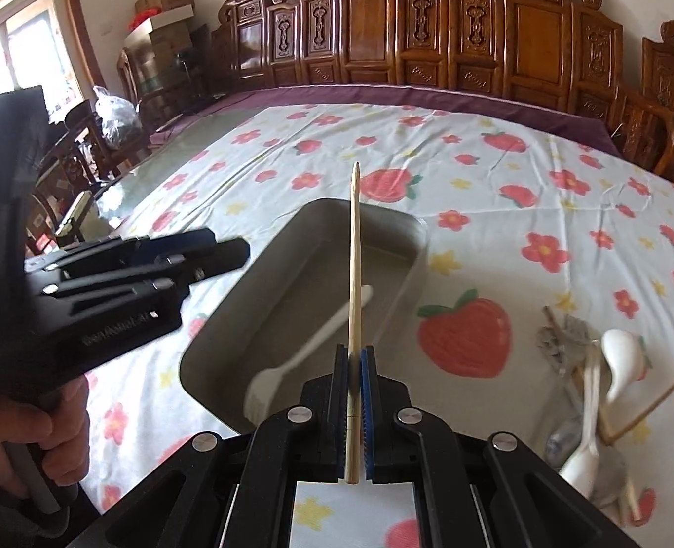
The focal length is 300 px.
Tell me how far into the scene the spot at (247, 91) sits, measured from the camera.
=> approx. 143.4 cm
Can you tell me whether the spot at (220, 46) or the spot at (300, 171) is closer to the camera?
=> the spot at (300, 171)
What is the distance between the camera and the spot at (128, 241)?
=> approx. 14.9 cm
